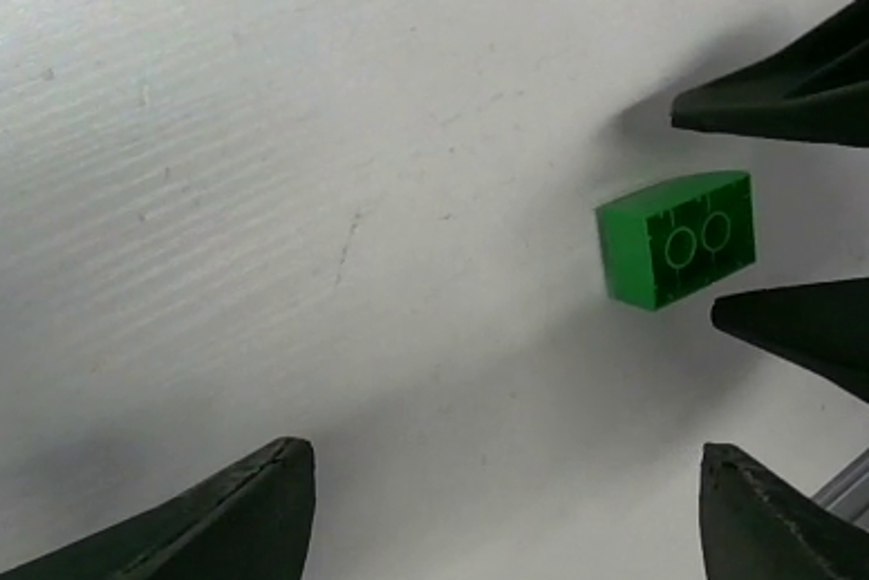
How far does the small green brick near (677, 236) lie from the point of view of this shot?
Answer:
27.9 centimeters
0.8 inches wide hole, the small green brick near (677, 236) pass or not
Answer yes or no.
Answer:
no
